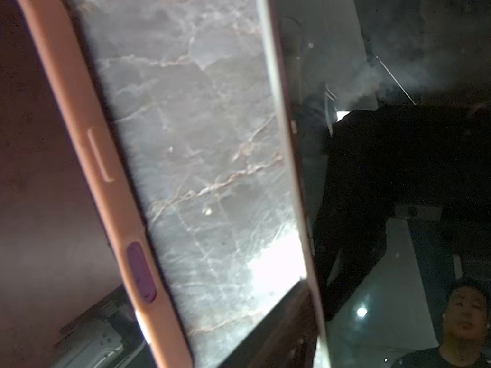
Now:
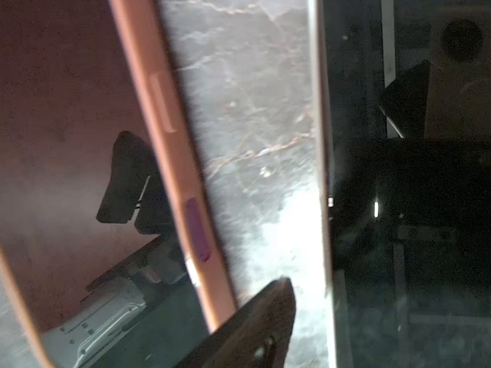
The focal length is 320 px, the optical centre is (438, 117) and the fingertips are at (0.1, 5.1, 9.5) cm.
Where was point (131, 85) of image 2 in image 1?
[68, 140]
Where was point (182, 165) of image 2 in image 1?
[123, 212]
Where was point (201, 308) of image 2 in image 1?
[150, 349]
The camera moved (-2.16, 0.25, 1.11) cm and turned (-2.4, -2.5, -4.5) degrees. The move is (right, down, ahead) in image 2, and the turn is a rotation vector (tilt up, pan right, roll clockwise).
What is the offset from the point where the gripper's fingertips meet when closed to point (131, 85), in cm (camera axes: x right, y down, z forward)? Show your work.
In image 1: (68, 140)
Lens distortion: small
With the camera's turn undone = (68, 140) rotated by (2.4, 2.5, 4.5) degrees = (99, 99)
Disparity in x = 99 - 131 = -32 px
Pixels from centre = 99 - 438 = -339 px
Depth = (focal length × move right - pixels from centre × move ahead) / disparity = (320 × (-2.16) - (-339) × 1.11) / (-32) = (-691.2 - (-376.29)) / (-32) = -314.91 / (-32) = 9.8 cm
Right of the camera = (x - centre x) × depth / focal length = (131 - 438) × 9.8 / 320 = -9.4 cm
Down from the camera = (y - centre y) × depth / focal length = (85 - 117) × 9.8 / 320 = -1.0 cm
From the fingertips = (right, down, depth) - fingertips = (-9.4, -1.0, 9.8) - (0.1, 5.1, 9.5) = (-9.5, -6.1, 0.3) cm
Would the fingertips close on that exact spot? no
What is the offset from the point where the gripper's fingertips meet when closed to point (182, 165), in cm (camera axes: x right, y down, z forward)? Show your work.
In image 1: (123, 212)
Lens distortion: small
With the camera's turn undone = (123, 212) rotated by (2.4, 2.5, 4.5) degrees = (147, 171)
Disparity in x = 147 - 182 = -35 px
Pixels from centre = 147 - 438 = -291 px
Depth = (focal length × move right - pixels from centre × move ahead) / disparity = (320 × (-2.16) - (-291) × 1.11) / (-35) = (-691.2 - (-323.01)) / (-35) = -368.19 / (-35) = 10.5 cm
Right of the camera = (x - centre x) × depth / focal length = (182 - 438) × 10.5 / 320 = -8.4 cm
Down from the camera = (y - centre y) × depth / focal length = (165 - 117) × 10.5 / 320 = 1.6 cm
From the fingertips = (right, down, depth) - fingertips = (-8.4, 1.6, 10.5) - (0.1, 5.1, 9.5) = (-8.5, -3.5, 1.0) cm
Would the fingertips close on that exact spot? no
